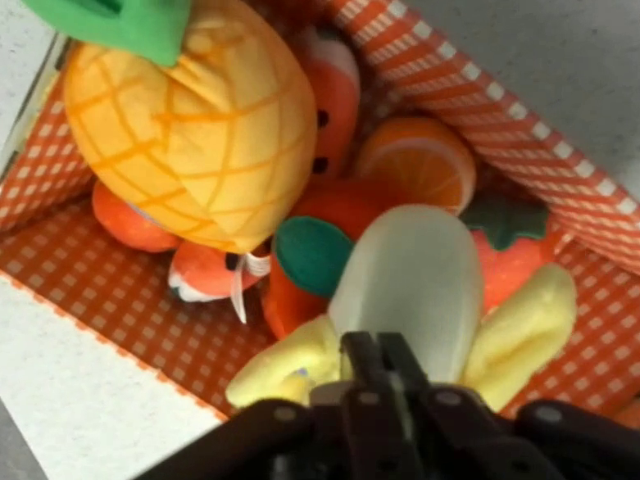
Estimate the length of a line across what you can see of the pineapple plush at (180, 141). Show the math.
True span: about 7.6 cm
Endpoints: (96, 174), (313, 91)
Span in pixels = sqrt((313 - 96)^2 + (174 - 91)^2) = 232 px
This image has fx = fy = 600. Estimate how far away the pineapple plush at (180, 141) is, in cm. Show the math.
Depth = focal length * true span / span in pixels = 600 * 7.6 / 232 = 19.7 cm
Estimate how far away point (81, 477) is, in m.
0.445
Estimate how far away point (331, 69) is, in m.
0.231
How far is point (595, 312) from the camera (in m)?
0.277
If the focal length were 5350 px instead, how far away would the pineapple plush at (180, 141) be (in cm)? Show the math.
Depth = focal length * true span / span in pixels = 5350 * 7.6 / 232 = 175.3 cm
